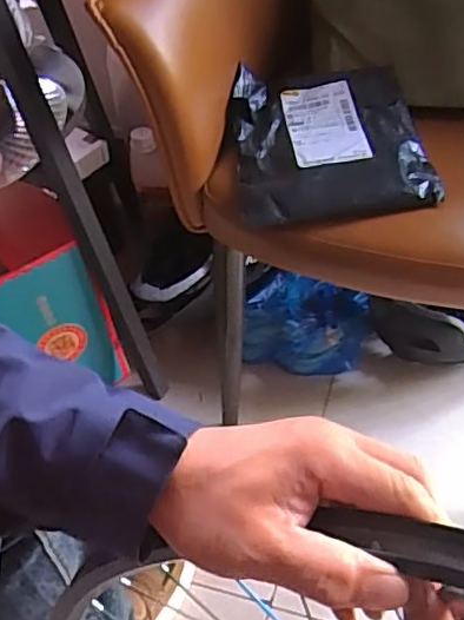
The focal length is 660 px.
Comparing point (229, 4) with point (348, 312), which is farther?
point (348, 312)

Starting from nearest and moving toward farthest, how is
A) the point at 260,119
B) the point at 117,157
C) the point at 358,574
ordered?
the point at 358,574 → the point at 260,119 → the point at 117,157

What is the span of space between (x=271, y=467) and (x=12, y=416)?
126mm

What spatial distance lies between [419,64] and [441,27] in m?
0.046

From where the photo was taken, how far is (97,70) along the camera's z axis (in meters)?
1.211

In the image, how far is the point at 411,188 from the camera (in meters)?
0.605

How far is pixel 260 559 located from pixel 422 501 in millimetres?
77

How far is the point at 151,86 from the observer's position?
23.76 inches

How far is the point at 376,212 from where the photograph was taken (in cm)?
60.3

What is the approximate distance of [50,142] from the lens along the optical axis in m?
0.760

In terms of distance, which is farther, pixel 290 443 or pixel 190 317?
pixel 190 317

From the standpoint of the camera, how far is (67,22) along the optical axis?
37.64 inches

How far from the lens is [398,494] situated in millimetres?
297

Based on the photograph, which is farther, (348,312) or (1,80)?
(348,312)

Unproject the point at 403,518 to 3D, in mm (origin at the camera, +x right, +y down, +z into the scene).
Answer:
(79, 95, 299)

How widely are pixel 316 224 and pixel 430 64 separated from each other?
0.883 feet

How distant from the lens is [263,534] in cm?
28.8

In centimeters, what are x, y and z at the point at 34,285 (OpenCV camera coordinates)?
(-25.0, -3.1, 86.2)

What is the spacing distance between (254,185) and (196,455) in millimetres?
375

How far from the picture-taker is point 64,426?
32.3cm

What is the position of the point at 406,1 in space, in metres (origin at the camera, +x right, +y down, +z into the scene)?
(0.197, -0.347, 0.719)

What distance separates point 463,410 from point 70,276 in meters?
0.584

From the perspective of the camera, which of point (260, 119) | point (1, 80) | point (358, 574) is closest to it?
point (358, 574)
